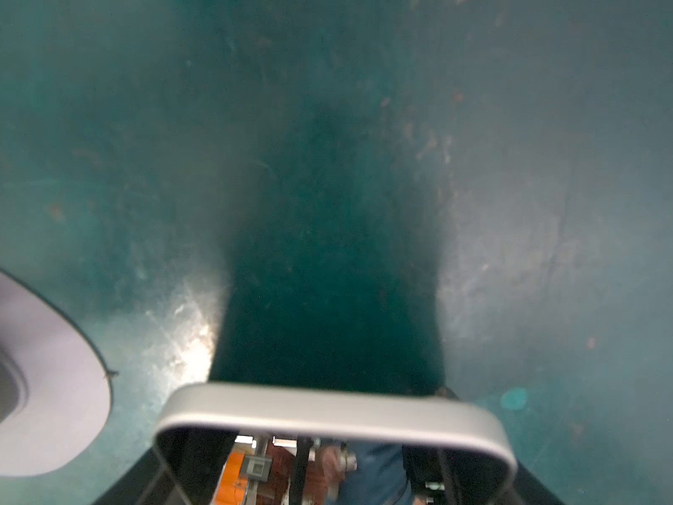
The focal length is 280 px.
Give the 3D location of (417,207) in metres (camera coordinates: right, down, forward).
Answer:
(0.021, -0.011, 0.075)

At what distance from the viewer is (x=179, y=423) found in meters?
0.055

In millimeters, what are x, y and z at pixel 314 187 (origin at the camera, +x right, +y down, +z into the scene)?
(-6, -16, 72)

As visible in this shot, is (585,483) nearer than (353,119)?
No

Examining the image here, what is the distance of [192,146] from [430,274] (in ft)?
0.229

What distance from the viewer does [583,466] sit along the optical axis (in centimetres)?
11.5

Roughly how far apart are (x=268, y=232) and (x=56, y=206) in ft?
0.179

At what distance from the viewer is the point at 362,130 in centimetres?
6.7

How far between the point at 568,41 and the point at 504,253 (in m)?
0.048

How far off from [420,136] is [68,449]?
0.150 m

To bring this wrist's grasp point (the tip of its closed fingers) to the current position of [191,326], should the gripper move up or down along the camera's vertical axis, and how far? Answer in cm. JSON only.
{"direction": "up", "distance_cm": 2.6}

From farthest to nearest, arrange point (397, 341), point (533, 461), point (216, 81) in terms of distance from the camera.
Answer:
point (533, 461)
point (397, 341)
point (216, 81)

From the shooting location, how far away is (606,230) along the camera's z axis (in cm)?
8.0

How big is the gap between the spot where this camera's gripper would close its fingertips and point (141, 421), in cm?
6.3

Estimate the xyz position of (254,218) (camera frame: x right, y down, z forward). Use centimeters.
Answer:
(-2.2, -0.8, 7.4)

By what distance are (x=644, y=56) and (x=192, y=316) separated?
12.8cm

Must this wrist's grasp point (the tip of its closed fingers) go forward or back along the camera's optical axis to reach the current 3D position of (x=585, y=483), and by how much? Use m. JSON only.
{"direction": "forward", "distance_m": 0.023}

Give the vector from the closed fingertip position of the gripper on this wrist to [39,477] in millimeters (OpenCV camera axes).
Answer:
(-106, 31, 9)

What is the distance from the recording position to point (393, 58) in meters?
0.062

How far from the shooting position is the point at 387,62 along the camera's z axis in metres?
0.062

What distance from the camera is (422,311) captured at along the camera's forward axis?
0.086m

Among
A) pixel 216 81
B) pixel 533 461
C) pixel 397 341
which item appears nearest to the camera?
pixel 216 81

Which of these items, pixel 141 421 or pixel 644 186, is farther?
pixel 141 421

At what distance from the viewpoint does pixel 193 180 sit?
0.069 m

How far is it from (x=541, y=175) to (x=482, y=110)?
0.023 m

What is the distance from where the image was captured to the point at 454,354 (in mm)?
93

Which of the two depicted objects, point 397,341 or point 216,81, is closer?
point 216,81
